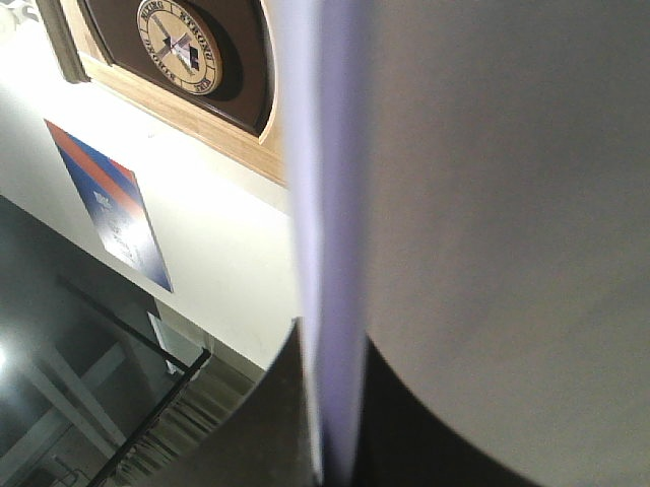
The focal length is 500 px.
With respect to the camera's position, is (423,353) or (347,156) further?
(347,156)

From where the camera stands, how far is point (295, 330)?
0.339ft

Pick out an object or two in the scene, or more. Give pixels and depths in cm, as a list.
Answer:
- paper (508, 203): 36.4 cm

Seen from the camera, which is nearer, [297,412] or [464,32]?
[297,412]

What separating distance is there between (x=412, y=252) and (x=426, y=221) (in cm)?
3.0

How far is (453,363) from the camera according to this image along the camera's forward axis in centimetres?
21.6

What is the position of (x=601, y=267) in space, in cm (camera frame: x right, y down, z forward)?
(19.6, 2.6, 35.8)

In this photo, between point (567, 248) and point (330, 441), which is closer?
point (330, 441)

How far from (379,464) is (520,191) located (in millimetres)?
326

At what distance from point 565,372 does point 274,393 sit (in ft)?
0.555

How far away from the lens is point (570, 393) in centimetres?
21.4

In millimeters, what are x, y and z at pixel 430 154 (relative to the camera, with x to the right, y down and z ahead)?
(77, -56, 367)

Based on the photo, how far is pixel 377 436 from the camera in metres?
0.070

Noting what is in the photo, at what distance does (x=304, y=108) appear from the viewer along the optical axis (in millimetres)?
323

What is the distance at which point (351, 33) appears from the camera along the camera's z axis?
26.1 centimetres

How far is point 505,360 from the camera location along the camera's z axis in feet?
0.693

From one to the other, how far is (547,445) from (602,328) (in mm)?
189

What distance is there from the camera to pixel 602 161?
1.043ft
